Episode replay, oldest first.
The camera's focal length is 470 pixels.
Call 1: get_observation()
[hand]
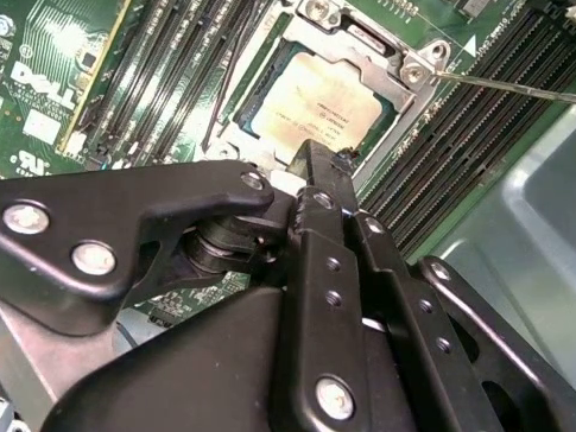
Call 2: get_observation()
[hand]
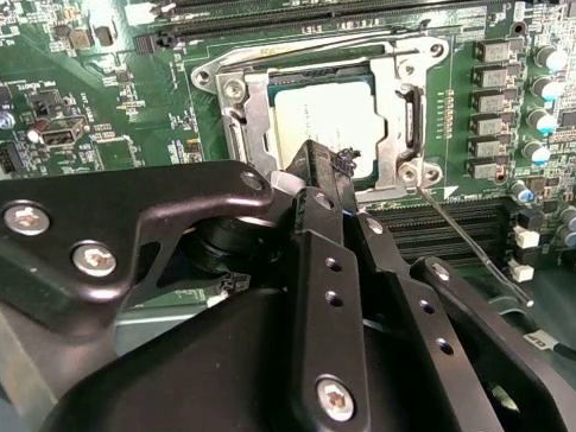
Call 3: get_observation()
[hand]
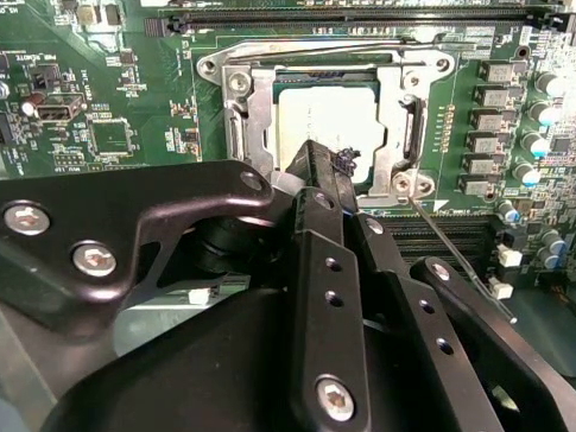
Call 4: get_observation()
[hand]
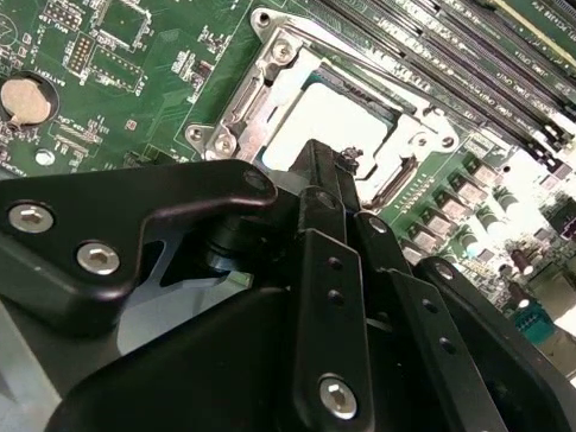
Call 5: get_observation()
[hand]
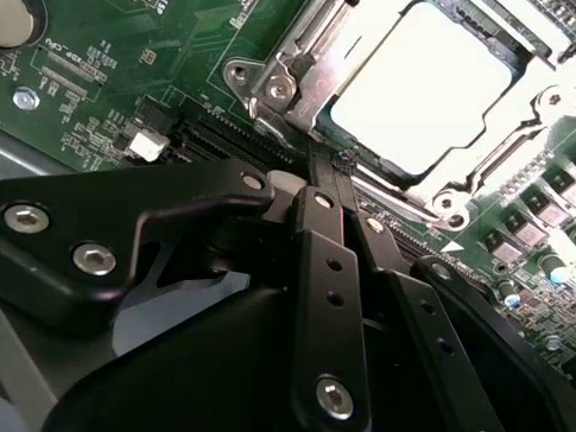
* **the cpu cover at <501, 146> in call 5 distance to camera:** 151 millimetres
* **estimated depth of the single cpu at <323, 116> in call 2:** 190 millimetres
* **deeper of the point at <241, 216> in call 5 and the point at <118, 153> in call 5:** the point at <118, 153> in call 5
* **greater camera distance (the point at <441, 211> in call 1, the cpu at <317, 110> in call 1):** the point at <441, 211> in call 1
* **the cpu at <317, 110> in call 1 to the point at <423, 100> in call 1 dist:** 45 millimetres
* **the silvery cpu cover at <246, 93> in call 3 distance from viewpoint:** 186 millimetres
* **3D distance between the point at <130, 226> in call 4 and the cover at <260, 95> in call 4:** 119 millimetres
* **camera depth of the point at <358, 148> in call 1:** 202 millimetres
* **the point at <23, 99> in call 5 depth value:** 148 millimetres
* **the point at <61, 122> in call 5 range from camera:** 154 millimetres
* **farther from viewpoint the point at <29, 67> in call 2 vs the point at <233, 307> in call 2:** the point at <29, 67> in call 2
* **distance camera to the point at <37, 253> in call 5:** 67 millimetres
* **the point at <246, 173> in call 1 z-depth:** 115 millimetres
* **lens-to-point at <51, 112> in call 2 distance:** 191 millimetres
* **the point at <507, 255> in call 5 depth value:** 174 millimetres
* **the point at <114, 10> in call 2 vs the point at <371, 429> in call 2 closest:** the point at <371, 429> in call 2
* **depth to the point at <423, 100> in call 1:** 193 millimetres
